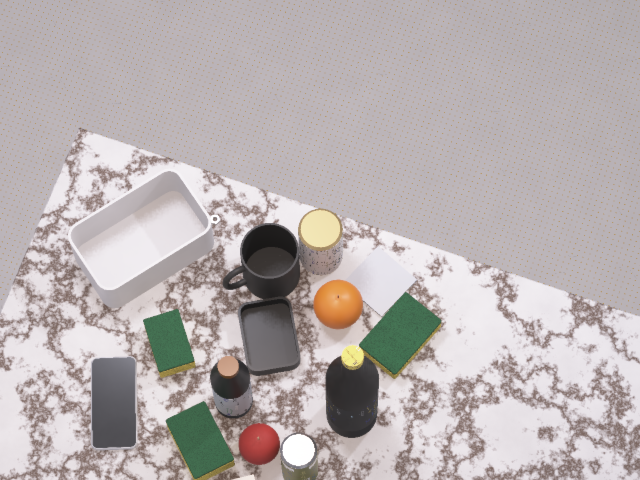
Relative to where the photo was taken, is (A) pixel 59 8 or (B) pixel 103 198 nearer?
(B) pixel 103 198

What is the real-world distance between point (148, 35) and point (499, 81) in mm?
693

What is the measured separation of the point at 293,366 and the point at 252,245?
0.19 m

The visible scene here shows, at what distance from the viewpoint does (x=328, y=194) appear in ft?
14.46

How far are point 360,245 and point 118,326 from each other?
0.39 m

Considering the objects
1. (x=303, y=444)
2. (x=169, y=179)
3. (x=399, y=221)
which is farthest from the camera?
(x=399, y=221)

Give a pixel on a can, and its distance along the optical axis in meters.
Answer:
(320, 241), 3.385 meters

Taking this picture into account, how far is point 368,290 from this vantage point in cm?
348.2

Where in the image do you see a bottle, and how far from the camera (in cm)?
(352, 393), 321.8 cm

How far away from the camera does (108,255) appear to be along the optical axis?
3.51m

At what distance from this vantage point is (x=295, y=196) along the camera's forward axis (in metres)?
4.41

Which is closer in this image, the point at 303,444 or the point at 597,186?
the point at 303,444

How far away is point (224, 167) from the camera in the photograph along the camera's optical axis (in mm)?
4429

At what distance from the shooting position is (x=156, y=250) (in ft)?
11.51

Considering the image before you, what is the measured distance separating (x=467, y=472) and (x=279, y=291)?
0.39 metres

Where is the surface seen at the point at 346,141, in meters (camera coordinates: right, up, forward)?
(0.051, 0.190, 4.444)

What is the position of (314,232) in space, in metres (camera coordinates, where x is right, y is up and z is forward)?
(-0.008, 0.011, 3.390)

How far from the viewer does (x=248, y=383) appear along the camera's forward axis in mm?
3311

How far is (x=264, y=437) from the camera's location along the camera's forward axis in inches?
132.14
